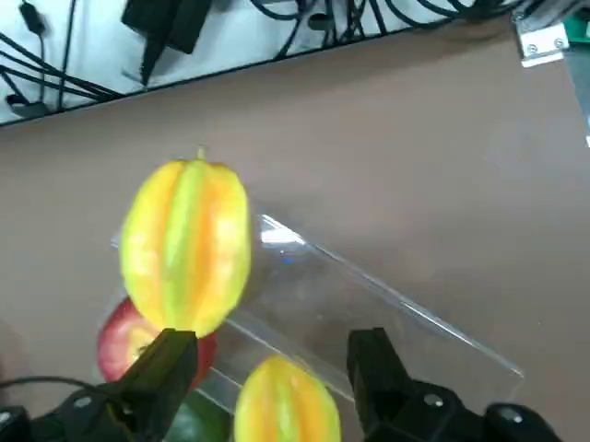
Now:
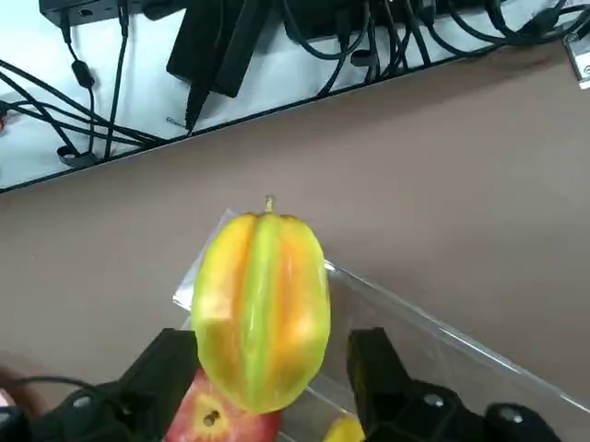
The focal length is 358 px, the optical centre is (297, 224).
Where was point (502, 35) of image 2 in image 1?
[454, 9]
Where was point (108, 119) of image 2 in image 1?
[60, 68]
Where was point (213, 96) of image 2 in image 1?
[169, 51]
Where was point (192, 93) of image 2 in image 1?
[148, 47]
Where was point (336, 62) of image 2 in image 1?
[291, 23]
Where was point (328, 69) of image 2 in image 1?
[285, 31]
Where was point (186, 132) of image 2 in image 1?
[142, 87]
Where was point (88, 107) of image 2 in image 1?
[38, 54]
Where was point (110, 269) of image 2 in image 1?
[62, 221]
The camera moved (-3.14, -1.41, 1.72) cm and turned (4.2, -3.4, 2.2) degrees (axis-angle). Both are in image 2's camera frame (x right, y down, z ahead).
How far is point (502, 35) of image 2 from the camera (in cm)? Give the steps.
Same point in image 1: (454, 9)
Lens distortion: small
With the camera's turn undone = (454, 9) rotated by (-4.2, 3.4, -2.2) degrees = (465, 32)
Disparity in x = 465 − 502 = -37 px
Pixels from centre = 465 − 297 = 168 px
Depth = (focal length × move right − pixels from centre × move ahead) / disparity = (358 × (-3.14) − 168 × 1.72) / (-37) = (-1124.12 − 288.96) / (-37) = -1413.08 / (-37) = 38.2 cm
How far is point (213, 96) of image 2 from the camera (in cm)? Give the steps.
Same point in image 1: (169, 51)
Lens distortion: small
With the camera's turn undone = (169, 51) rotated by (-4.2, 3.4, -2.2) degrees = (190, 90)
Disparity in x = 190 − 213 = -23 px
Pixels from centre = 190 − 297 = -107 px
Depth = (focal length × move right − pixels from centre × move ahead) / disparity = (358 × (-3.14) − (-107) × 1.72) / (-23) = (-1124.12 − (-184.04)) / (-23) = -940.08 / (-23) = 40.9 cm
